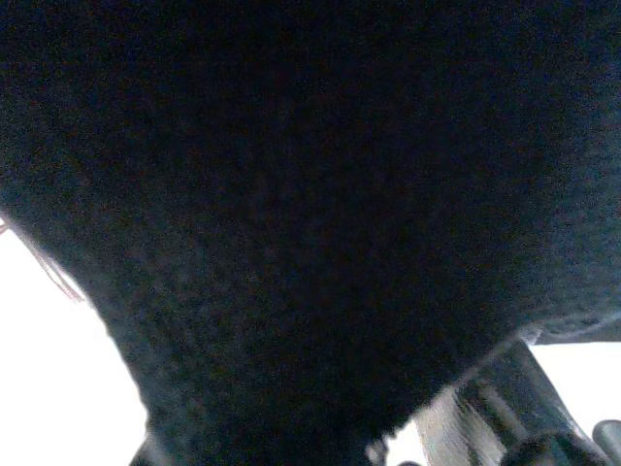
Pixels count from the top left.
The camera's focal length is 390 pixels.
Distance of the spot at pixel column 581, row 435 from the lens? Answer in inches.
2.3 inches
